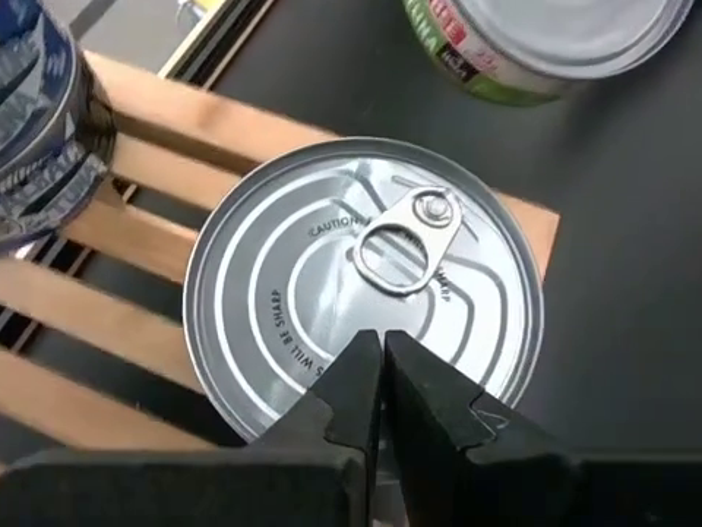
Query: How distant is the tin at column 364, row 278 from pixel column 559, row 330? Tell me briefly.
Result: Approximately 24.6 centimeters.
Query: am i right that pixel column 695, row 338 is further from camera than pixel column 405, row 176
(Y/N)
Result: Y
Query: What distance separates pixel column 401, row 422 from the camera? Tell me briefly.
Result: 8.6 centimeters.
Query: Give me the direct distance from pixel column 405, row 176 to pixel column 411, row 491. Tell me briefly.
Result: About 7.8 centimeters, straight-line.
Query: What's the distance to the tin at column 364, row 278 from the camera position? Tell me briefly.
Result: 11.6 centimeters or so.
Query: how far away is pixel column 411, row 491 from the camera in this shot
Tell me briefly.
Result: Close to 8.2 centimeters.
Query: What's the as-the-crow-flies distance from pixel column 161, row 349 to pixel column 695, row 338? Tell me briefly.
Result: Roughly 33.9 centimeters.
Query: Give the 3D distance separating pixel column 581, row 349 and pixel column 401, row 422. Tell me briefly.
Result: 26.8 centimeters
